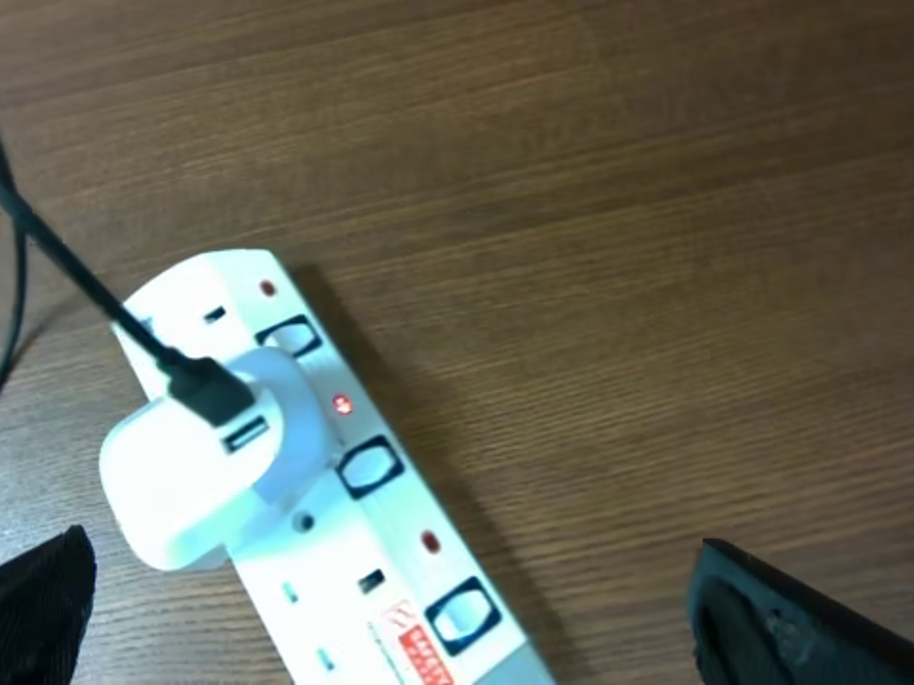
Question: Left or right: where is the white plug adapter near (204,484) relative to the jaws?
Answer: left

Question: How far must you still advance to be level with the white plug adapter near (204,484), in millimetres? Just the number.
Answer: 69

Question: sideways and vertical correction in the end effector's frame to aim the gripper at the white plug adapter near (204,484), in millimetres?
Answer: left by 53, down by 37

